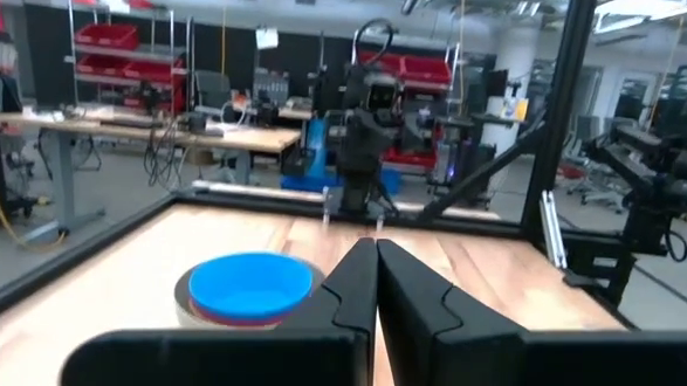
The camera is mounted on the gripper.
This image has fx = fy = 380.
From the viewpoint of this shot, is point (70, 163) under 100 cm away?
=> nope
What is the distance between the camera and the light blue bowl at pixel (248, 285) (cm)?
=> 41.1 cm
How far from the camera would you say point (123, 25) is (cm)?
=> 430.2 cm
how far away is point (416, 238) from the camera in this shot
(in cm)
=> 73.0 cm
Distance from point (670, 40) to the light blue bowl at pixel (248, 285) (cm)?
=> 567.5 cm
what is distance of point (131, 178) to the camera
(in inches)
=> 147.7 in
